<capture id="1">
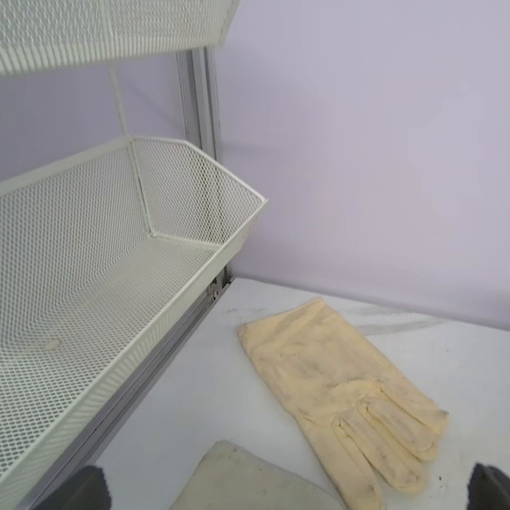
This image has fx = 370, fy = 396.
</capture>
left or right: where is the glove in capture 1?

right

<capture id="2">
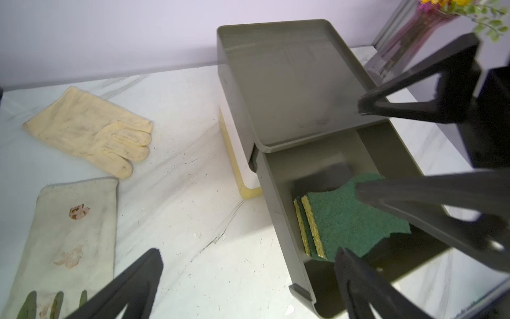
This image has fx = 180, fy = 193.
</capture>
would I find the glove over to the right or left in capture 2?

left

